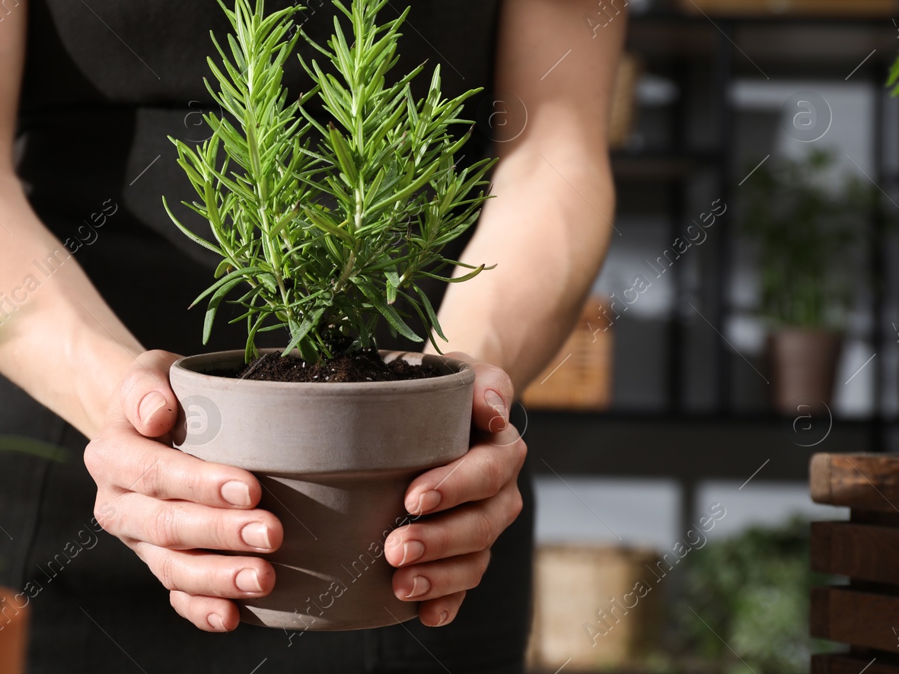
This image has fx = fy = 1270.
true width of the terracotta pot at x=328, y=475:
12.7 cm
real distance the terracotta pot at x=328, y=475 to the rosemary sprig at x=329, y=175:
15.2 cm
